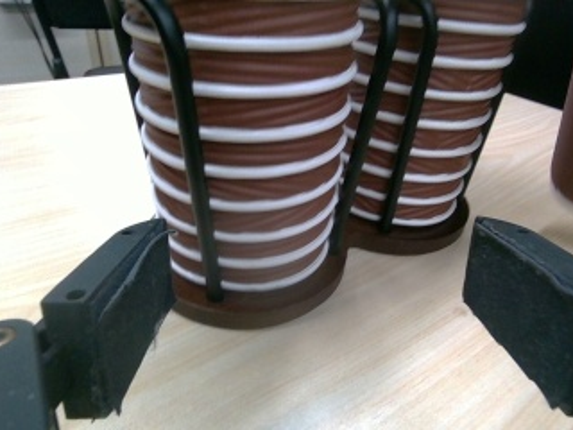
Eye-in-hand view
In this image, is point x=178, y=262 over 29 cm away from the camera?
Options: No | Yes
No
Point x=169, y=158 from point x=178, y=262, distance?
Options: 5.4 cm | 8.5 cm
5.4 cm
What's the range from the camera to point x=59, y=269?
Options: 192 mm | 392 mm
192 mm
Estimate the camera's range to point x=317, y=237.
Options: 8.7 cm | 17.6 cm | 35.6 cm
17.6 cm
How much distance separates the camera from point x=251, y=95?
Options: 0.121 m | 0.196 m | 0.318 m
0.121 m
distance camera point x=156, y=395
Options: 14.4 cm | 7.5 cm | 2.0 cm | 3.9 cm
14.4 cm
